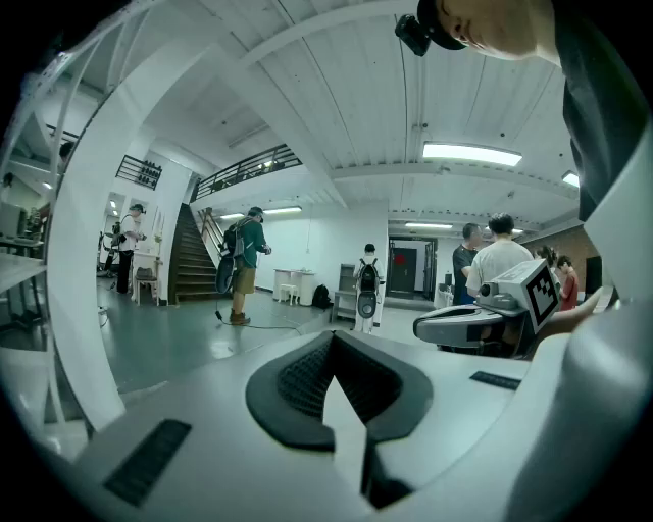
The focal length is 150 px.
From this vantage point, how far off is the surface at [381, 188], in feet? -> 9.3 ft or so.
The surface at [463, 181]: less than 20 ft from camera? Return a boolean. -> true
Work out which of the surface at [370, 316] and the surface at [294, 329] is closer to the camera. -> The surface at [294, 329], I think.
